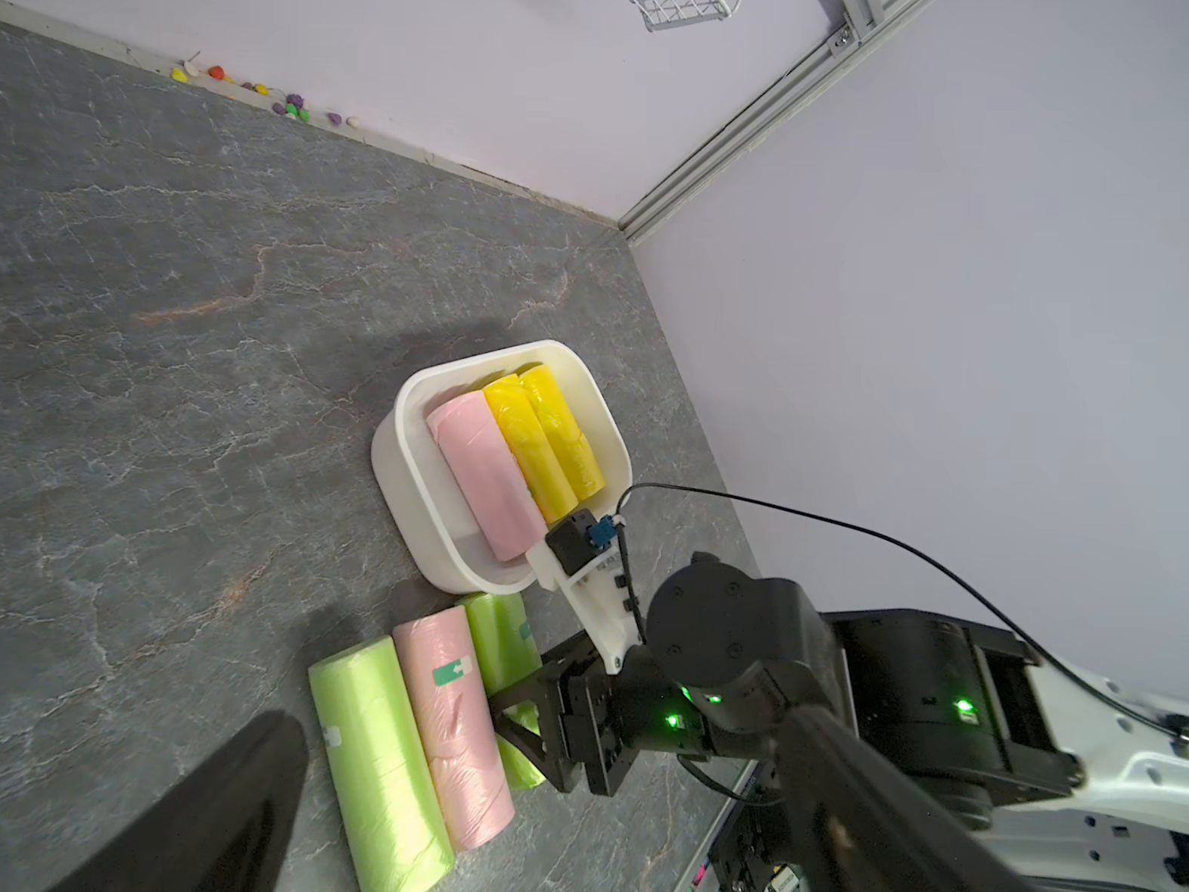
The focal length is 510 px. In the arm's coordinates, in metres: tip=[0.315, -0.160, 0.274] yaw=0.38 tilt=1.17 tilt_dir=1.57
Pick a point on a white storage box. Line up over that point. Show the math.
White storage box: pixel (443, 534)
Spot straight below the gripper: (193, 769)
Gap right in the image ≈ 0.099 m
Gap up in the image ≈ 0.129 m
Image right, in the arm's axes = (cos(yaw), sin(yaw)) = (cos(0.38), sin(0.38)) = (0.929, 0.371)
Image up, in the arm's axes = (-sin(yaw), cos(yaw)) = (-0.371, 0.929)
Move = gap right × image right + gap up × image up = 0.099 × (0.929, 0.371) + 0.129 × (-0.371, 0.929) = (0.044, 0.157) m
Goal = tip + move = (0.315, -0.160) + (0.044, 0.157) = (0.359, -0.003) m
Distance to move = √(0.044² + 0.157²) = 0.163 m
Lined up already (within 0.02 m)? 0.163 ≥ 0.02, so no
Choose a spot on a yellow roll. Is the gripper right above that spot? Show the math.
Yellow roll: pixel (563, 433)
Spot straight below the gripper: (193, 769)
Gap right in the image ≈ 0.199 m
Gap up in the image ≈ 0.240 m
Image right, in the arm's axes = (cos(yaw), sin(yaw)) = (cos(0.38), sin(0.38)) = (0.929, 0.371)
Image up, in the arm's axes = (-sin(yaw), cos(yaw)) = (-0.371, 0.929)
Move = gap right × image right + gap up × image up = 0.199 × (0.929, 0.371) + 0.240 × (-0.371, 0.929) = (0.096, 0.297) m
Goal = tip + move = (0.315, -0.160) + (0.096, 0.297) = (0.411, 0.137) m
Distance to move = √(0.096² + 0.297²) = 0.312 m
Lined up (within 0.02 m)? 0.312 ≥ 0.02, so no
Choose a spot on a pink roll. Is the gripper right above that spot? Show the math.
Pink roll: pixel (432, 641)
Spot straight below the gripper: (193, 769)
Gap right in the image ≈ 0.107 m
Gap up in the image ≈ 0.067 m
Image right, in the arm's axes = (cos(yaw), sin(yaw)) = (cos(0.38), sin(0.38)) = (0.929, 0.371)
Image up, in the arm's axes = (-sin(yaw), cos(yaw)) = (-0.371, 0.929)
Move = gap right × image right + gap up × image up = 0.107 × (0.929, 0.371) + 0.067 × (-0.371, 0.929) = (0.075, 0.102) m
Goal = tip + move = (0.315, -0.160) + (0.075, 0.102) = (0.390, -0.058) m
Distance to move = √(0.075² + 0.102²) = 0.127 m
Lined up (within 0.02 m)? 0.127 ≥ 0.02, so no
